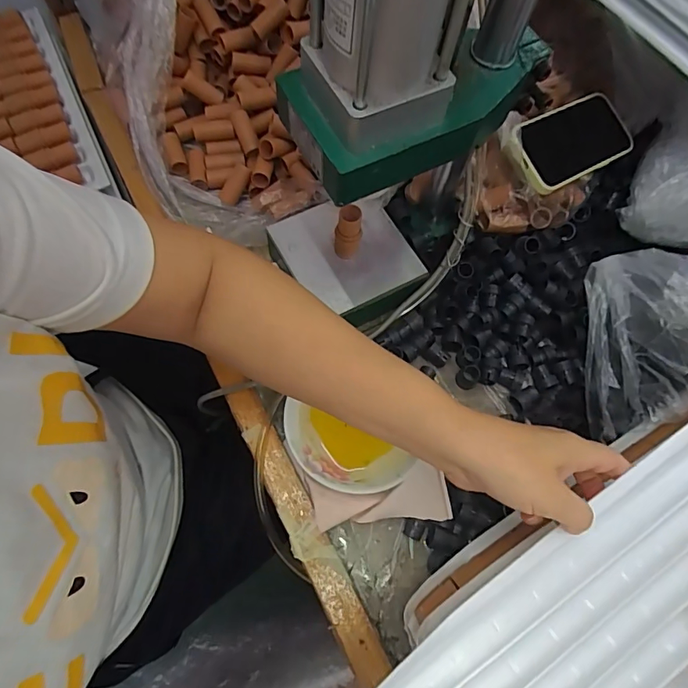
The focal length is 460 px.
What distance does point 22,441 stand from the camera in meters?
0.224

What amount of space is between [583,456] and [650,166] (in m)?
0.331

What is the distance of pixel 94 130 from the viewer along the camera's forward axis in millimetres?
551

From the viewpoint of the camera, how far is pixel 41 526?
0.776 ft

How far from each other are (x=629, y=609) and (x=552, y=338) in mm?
251

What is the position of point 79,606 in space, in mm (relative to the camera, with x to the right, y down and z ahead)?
(-144, 143, 253)

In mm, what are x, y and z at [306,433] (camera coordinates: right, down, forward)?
(-35, 83, 432)

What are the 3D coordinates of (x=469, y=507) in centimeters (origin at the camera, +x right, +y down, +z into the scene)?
(11.2, 14.5, 41.4)

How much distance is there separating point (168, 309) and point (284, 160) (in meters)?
0.283

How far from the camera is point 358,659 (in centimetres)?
36.5

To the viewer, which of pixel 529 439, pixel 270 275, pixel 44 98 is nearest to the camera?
pixel 529 439

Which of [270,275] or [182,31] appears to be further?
[182,31]

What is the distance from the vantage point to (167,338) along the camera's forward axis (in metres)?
0.343

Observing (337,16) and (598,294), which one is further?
(598,294)

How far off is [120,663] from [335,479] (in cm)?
29.6

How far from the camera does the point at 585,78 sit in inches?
21.23

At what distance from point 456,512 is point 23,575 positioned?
0.321m

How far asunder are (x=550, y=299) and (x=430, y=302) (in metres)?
0.120

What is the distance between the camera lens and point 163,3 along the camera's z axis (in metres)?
0.503

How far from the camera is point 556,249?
0.504 meters

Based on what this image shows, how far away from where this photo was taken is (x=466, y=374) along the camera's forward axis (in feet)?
1.533

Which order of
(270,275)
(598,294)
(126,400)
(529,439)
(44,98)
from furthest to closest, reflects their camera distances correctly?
(44,98) → (126,400) → (598,294) → (270,275) → (529,439)
